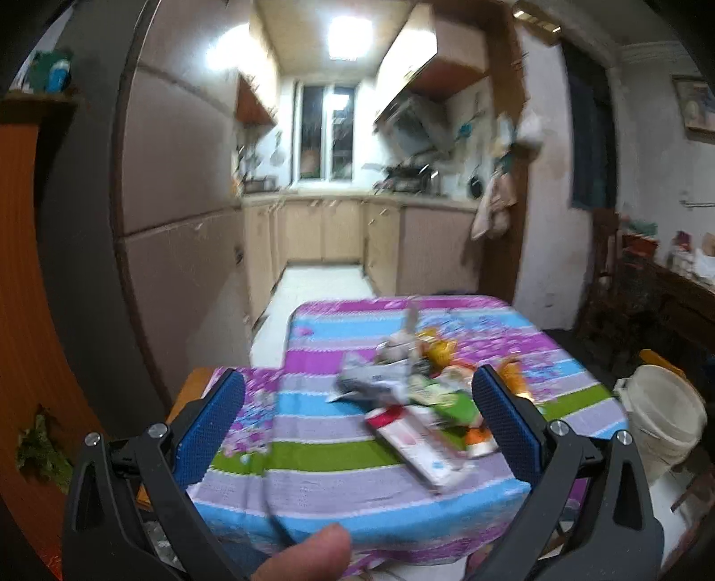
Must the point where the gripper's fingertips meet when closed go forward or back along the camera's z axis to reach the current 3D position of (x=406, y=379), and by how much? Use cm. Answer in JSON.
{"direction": "forward", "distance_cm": 18.8}

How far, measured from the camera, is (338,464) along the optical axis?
278 mm

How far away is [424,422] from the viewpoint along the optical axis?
0.310 m

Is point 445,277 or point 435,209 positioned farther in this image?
point 445,277

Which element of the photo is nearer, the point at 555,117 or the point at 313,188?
the point at 555,117

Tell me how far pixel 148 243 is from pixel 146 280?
0.073 m

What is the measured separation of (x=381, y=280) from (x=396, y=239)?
1.553 ft

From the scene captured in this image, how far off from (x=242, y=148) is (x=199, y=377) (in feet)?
9.414

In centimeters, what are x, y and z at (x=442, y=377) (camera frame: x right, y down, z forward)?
(12.3, 12.3, 38.7)

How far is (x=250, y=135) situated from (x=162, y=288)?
9.767 feet

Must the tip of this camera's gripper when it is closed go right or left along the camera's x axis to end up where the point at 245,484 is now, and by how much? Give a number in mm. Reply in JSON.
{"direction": "left", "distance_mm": 137}

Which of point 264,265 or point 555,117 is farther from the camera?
point 264,265

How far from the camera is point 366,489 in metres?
0.245

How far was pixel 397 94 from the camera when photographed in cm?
174.3

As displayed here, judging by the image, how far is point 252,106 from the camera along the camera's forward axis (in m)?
1.906

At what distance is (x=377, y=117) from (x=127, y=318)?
301.1 centimetres

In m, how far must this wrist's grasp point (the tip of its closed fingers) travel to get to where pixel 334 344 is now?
0.406

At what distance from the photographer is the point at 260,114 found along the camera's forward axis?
7.179 ft

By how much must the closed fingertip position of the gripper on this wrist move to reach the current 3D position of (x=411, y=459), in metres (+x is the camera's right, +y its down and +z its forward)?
(0.059, 0.150, 0.137)

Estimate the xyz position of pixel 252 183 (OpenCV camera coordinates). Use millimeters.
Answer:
(-1080, -1124, 2424)

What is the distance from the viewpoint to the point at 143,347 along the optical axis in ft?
1.364

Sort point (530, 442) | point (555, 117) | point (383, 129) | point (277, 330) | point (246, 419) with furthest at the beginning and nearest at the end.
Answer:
point (383, 129), point (277, 330), point (555, 117), point (246, 419), point (530, 442)

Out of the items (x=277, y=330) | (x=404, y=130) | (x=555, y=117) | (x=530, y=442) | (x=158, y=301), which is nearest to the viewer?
(x=530, y=442)

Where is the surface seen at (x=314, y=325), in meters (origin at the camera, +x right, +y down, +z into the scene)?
(-0.102, 0.066, 0.602)

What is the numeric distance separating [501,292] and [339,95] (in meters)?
3.013

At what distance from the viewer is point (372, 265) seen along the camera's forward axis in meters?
2.242

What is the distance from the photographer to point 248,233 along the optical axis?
137.0 centimetres
